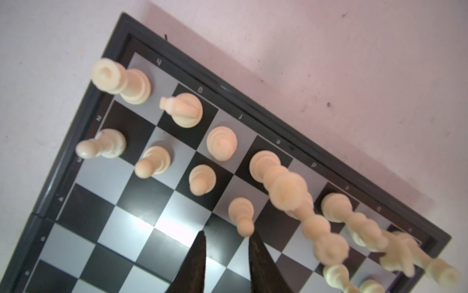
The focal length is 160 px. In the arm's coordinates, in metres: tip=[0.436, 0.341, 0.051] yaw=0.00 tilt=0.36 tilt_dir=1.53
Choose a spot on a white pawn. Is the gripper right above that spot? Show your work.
White pawn: pixel (240, 213)
Going straight down, the gripper lands at: (223, 225)
Offset right in the image ≈ 0.010 m
Offset up in the image ≈ 0.013 m
Image right, in the arm's axes = (cos(yaw), sin(yaw)) = (cos(0.00), sin(0.00)) = (1.000, 0.000)
Image up, in the arm's axes = (-sin(yaw), cos(yaw)) = (0.000, 1.000)
Move = offset right * image right + offset up * image up = 0.010 * (1.000, 0.000) + 0.013 * (0.000, 1.000) = (0.010, 0.013) m
New position = tip + move = (0.436, 0.341) + (0.010, 0.013) = (0.446, 0.354) m
Length of the move = sqrt(0.010^2 + 0.013^2) = 0.016 m
Lined up (within 0.02 m)? 0.016 < 0.02, so yes
